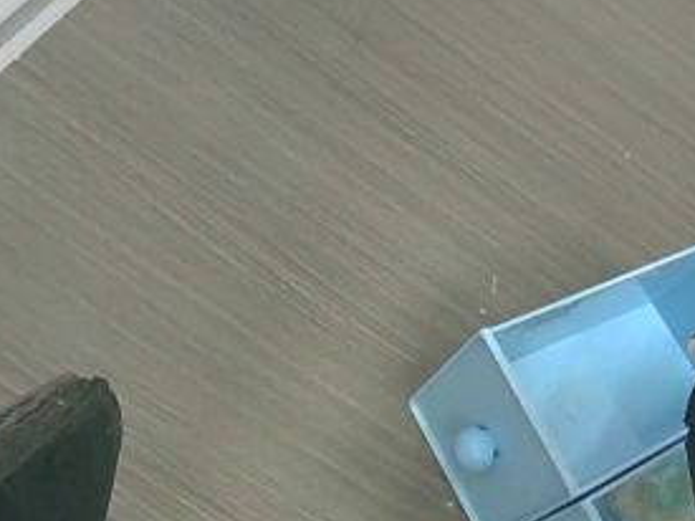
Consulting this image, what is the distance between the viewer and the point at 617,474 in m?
0.377

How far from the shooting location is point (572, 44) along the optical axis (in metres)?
0.607

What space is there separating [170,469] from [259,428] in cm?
4.1

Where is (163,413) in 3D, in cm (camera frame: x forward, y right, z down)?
(40.2, -7.3, 6.1)

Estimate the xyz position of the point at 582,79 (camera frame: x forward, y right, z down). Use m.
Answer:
(0.595, 0.143, -0.109)

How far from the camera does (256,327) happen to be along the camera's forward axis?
435 mm

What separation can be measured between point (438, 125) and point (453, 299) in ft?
0.342

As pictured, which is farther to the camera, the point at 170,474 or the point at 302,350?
the point at 302,350

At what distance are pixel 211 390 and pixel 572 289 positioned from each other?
0.204 m

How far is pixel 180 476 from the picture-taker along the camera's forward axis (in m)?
0.392

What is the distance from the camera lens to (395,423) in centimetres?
43.7

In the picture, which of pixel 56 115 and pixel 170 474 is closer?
pixel 170 474

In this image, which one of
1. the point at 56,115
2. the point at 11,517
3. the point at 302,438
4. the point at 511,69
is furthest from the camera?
the point at 511,69

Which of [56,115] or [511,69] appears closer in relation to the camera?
[56,115]

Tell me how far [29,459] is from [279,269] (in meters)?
0.334

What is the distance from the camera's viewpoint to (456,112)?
0.541m

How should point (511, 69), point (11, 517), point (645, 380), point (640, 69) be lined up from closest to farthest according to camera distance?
point (11, 517) < point (645, 380) < point (511, 69) < point (640, 69)

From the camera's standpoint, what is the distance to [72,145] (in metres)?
0.444

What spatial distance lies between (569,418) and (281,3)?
0.261 meters

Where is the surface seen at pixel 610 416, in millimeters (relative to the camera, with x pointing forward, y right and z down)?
(478, 129, 76)

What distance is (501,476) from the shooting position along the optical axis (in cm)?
40.1

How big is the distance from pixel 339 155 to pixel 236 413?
14.9 centimetres

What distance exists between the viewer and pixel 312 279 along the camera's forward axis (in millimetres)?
457
